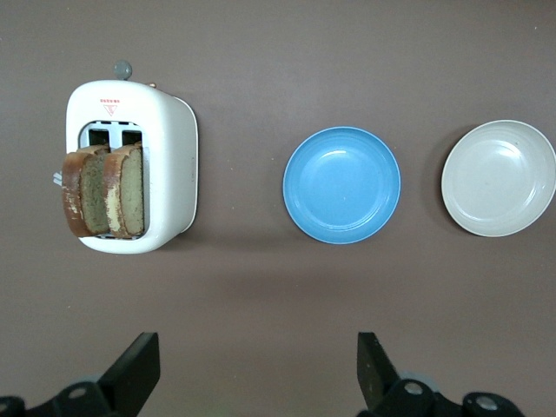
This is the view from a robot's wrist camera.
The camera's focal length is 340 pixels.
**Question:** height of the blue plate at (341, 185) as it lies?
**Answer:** 19 millimetres

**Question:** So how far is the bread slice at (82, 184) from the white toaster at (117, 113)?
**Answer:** 104 millimetres

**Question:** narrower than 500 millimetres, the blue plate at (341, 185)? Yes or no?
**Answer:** Yes

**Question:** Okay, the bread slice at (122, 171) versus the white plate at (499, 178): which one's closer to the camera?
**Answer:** The bread slice

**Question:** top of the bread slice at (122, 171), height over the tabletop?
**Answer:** 230 millimetres

